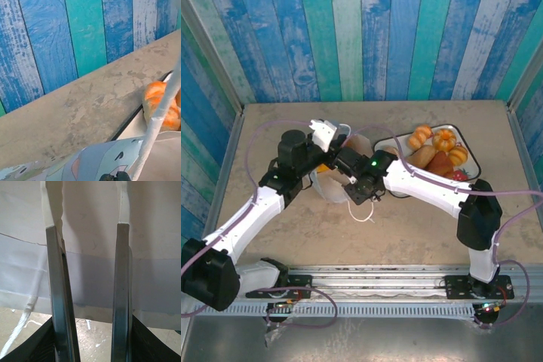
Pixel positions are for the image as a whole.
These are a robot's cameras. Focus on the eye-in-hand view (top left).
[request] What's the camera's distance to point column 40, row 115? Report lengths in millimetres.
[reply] 534mm
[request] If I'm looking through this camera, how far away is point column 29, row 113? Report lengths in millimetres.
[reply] 543mm
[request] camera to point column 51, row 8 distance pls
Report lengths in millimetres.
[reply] 531mm
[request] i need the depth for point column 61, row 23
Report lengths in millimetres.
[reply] 557mm
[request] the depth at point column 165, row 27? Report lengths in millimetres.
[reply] 767mm
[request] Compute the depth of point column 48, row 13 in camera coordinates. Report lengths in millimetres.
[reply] 532mm
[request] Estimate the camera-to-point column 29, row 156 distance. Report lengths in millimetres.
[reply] 455mm
